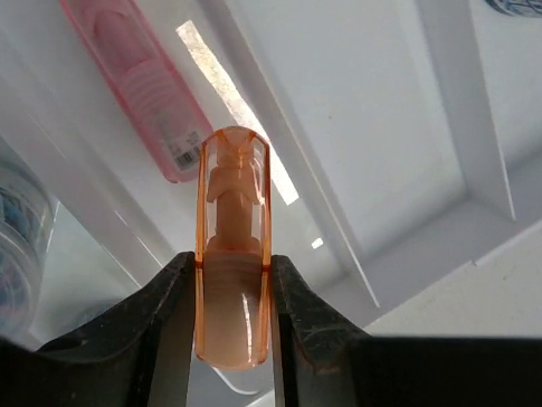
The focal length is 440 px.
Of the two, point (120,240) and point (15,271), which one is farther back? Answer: point (120,240)
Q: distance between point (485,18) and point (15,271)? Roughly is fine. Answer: 0.22m
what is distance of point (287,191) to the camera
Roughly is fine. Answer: 0.21m
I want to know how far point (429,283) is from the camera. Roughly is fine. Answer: 0.22m
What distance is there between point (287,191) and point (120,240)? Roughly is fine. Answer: 0.08m
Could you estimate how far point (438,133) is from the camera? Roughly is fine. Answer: 0.22m
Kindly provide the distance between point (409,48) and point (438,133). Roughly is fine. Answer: 0.05m
